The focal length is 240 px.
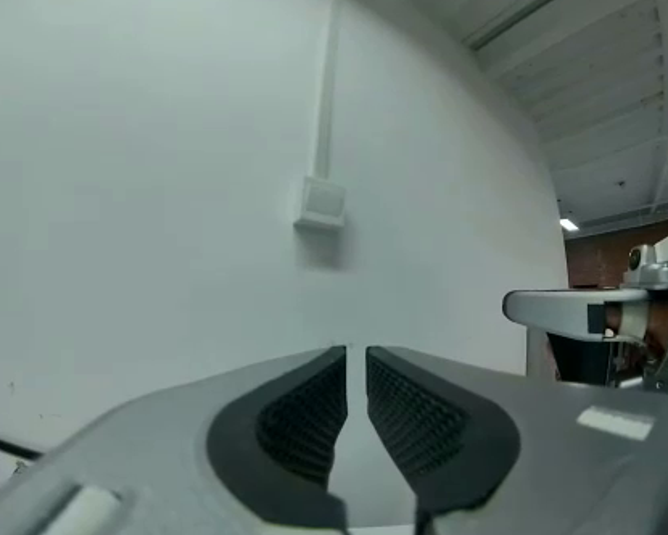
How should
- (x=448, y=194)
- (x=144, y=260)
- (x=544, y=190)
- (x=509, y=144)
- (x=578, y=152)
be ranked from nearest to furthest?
(x=144, y=260) < (x=448, y=194) < (x=509, y=144) < (x=544, y=190) < (x=578, y=152)

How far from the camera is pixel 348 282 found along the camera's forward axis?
50.1 centimetres

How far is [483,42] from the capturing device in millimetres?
1006

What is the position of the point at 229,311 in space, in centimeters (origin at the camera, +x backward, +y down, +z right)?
(-39.3, 7.5, -17.3)

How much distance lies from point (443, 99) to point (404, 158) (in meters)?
0.457

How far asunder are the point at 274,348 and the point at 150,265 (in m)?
0.244

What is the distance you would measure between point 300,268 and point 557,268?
71.46 inches

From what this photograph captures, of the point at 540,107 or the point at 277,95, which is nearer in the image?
the point at 277,95

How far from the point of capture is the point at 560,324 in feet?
0.435

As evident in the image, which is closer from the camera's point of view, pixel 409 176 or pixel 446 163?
pixel 409 176

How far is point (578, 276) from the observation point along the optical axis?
171.23 inches

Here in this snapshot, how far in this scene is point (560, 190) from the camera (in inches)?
127.94

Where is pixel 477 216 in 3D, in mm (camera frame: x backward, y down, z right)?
(-775, -174, 518)

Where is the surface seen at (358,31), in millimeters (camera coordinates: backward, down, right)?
(-574, -770, 63)

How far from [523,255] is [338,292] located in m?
1.030

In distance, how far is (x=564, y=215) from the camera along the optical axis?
419.4 cm

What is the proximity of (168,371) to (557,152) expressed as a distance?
384.5cm

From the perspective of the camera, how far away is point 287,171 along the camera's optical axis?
1.481 ft

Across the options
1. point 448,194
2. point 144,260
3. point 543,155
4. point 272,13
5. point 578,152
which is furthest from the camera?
point 578,152

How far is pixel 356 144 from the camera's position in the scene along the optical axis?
535 mm

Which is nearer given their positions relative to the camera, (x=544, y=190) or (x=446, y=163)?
(x=446, y=163)

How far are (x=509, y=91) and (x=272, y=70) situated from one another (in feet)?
6.667

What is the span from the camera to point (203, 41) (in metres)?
0.361
